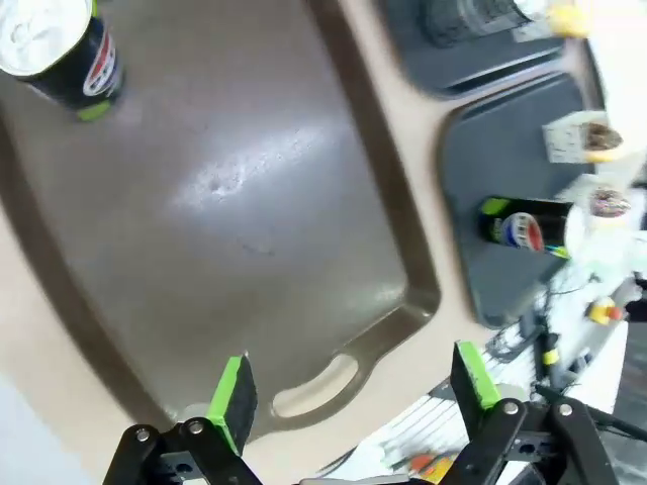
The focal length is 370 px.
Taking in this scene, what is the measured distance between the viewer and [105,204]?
226mm

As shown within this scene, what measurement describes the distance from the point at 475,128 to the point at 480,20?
125 millimetres

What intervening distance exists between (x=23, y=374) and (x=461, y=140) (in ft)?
1.49

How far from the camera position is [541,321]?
701 mm

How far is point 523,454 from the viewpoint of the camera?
0.276 feet

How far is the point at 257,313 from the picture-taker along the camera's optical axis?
0.940ft

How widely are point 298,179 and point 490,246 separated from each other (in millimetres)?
239

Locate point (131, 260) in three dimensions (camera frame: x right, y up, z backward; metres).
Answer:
(-0.138, -0.009, -0.240)

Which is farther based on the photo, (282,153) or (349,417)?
(349,417)

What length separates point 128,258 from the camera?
0.784 feet

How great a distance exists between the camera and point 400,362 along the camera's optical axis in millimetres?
363

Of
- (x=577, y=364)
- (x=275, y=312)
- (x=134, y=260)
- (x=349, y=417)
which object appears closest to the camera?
(x=134, y=260)

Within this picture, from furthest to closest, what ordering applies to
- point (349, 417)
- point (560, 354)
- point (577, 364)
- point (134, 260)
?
point (577, 364) > point (560, 354) > point (349, 417) > point (134, 260)

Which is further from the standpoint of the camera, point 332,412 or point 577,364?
point 577,364

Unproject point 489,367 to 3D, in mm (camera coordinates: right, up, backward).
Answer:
(336, -242, -662)

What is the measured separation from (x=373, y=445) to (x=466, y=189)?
0.43 m

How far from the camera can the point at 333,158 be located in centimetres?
28.9

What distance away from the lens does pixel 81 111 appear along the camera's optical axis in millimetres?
178

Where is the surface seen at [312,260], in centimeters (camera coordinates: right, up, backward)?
(-0.9, -1.0, -29.9)

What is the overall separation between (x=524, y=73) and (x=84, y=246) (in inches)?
19.25

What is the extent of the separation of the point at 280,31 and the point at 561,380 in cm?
96.9

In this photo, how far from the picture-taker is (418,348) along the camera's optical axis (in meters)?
0.37
